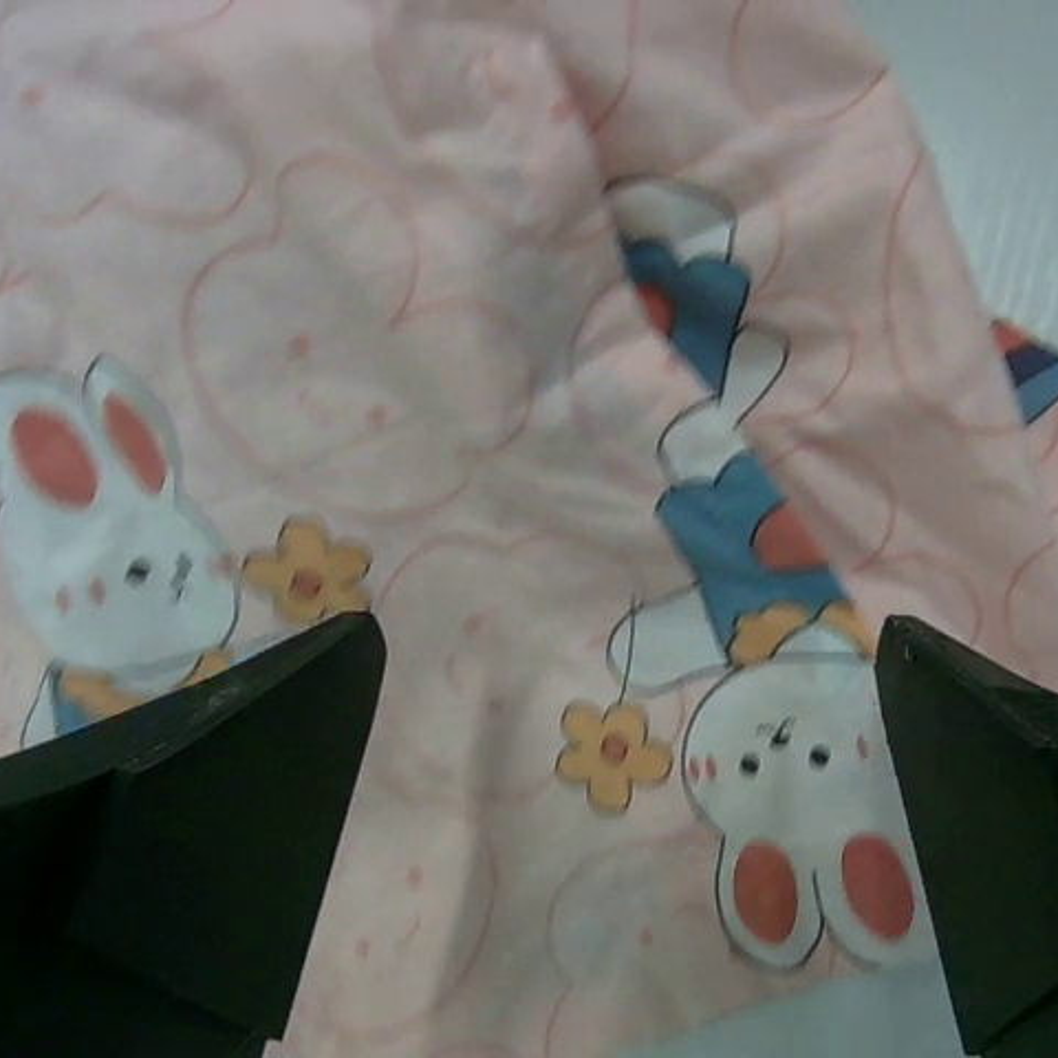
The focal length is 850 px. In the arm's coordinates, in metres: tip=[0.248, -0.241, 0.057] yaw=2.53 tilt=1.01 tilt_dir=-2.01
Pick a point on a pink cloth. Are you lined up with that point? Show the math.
Pink cloth: pixel (311, 351)
Spot straight below the gripper: (661, 635)
Offset right in the image ≈ -0.064 m
Offset up in the image ≈ 0.059 m
Image right, in the arm's axes = (cos(yaw), sin(yaw)) = (cos(2.53), sin(2.53)) = (-0.819, 0.574)
Image up, in the arm's axes = (-sin(yaw), cos(yaw)) = (-0.574, -0.819)
Move = offset right × image right + offset up × image up = -0.064 × (-0.819, 0.574) + 0.059 × (-0.574, -0.819) = (0.019, -0.085) m
Goal = tip + move = (0.248, -0.241) + (0.019, -0.085) = (0.267, -0.326) m
Distance to move = √(0.019² + (-0.085)²) = 0.087 m
Lined up (within 0.02 m)? 0.087 ≥ 0.02, so no
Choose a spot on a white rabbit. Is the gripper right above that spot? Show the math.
White rabbit: pixel (120, 574)
Spot straight below the gripper: (661, 635)
Offset right in the image ≈ -0.117 m
Offset up in the image ≈ 0.014 m
Image right, in the arm's axes = (cos(yaw), sin(yaw)) = (cos(2.53), sin(2.53)) = (-0.819, 0.574)
Image up, in the arm's axes = (-sin(yaw), cos(yaw)) = (-0.574, -0.819)
Move = offset right × image right + offset up × image up = -0.117 × (-0.819, 0.574) + 0.014 × (-0.574, -0.819) = (0.088, -0.079) m
Goal = tip + move = (0.248, -0.241) + (0.088, -0.079) = (0.336, -0.320) m
Distance to move = √(0.088² + (-0.079)²) = 0.118 m
Lined up (within 0.02 m)? 0.118 ≥ 0.02, so no
